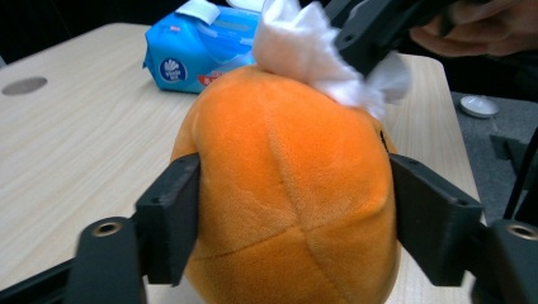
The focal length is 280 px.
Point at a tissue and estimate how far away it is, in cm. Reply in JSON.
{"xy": [305, 51], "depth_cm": 9.7}
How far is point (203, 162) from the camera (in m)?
0.082
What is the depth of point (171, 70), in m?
0.309
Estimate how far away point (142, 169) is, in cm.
24.0
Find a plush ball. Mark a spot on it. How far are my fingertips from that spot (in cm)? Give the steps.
Where the fingertips would meet: at (292, 170), depth ≈ 11.4 cm
Plush ball: at (286, 171), depth ≈ 7.3 cm
Ahead = object depth - fingertip depth = 7.3 - 11.4 = -4.1 cm
Right of the fingertips ≈ -0.5 cm
Down from the fingertips ≈ -0.2 cm
Distance = sqrt(ahead^2 + right^2 + down^2) = sqrt((-4.1)^2 + (-0.5)^2 + (-0.2)^2) = 4.1 cm
